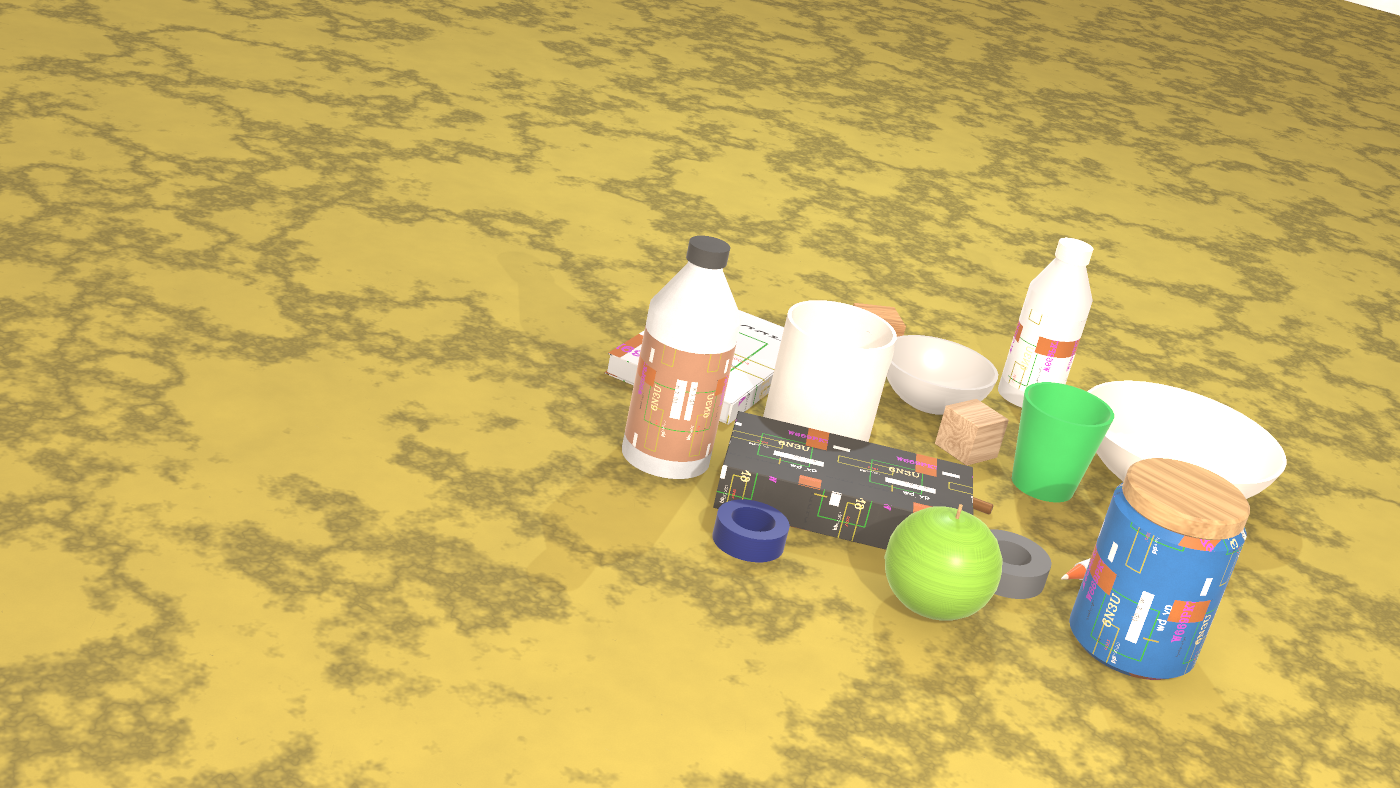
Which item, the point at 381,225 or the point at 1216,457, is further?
the point at 381,225

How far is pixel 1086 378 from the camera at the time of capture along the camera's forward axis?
1547 millimetres

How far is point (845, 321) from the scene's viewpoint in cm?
134.1

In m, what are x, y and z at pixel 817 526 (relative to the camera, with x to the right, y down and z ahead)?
(0.086, 0.097, 1.199)

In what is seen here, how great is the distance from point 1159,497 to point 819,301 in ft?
1.179

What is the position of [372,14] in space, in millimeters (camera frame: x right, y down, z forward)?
(-430, -498, 2157)

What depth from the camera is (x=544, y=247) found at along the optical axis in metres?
1.576

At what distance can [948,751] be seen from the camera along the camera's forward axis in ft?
3.288

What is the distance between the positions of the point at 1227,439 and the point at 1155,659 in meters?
0.375

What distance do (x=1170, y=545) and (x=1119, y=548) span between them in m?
0.037

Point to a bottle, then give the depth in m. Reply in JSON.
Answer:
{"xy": [684, 367], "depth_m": 1.189}

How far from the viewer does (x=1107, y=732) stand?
41.39 inches

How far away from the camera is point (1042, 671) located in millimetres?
1099

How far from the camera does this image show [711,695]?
1007 mm

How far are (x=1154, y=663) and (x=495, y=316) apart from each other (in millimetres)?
628

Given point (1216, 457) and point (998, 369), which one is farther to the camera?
point (998, 369)

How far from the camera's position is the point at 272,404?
1216 millimetres

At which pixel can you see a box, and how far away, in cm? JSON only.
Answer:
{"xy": [836, 480], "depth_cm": 120.1}
